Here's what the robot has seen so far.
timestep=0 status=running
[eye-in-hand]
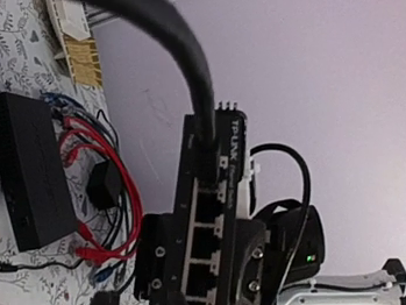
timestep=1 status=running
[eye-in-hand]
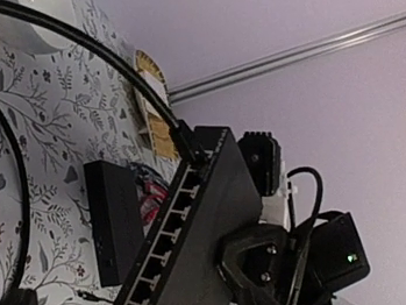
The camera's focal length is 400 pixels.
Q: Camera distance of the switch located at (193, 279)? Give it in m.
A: It's roughly 0.22 m from the lens.
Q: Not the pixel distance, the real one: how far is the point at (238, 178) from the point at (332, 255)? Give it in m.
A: About 0.16 m.
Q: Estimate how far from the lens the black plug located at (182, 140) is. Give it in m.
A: Somewhere near 0.23 m.
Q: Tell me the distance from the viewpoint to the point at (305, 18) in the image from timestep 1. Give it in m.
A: Looks like 0.85 m.
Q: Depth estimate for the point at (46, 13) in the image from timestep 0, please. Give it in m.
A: Around 0.56 m.
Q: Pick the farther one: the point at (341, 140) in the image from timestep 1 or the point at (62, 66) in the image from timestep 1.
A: The point at (341, 140) in the image from timestep 1 is farther.
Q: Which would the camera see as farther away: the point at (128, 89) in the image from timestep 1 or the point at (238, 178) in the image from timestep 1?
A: The point at (128, 89) in the image from timestep 1 is deeper.
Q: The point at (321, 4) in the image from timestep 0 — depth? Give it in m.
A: 0.82 m.
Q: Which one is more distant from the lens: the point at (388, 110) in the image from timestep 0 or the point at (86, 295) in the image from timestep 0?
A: Looks like the point at (388, 110) in the image from timestep 0.
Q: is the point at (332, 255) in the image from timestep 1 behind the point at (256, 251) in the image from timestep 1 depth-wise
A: Yes.
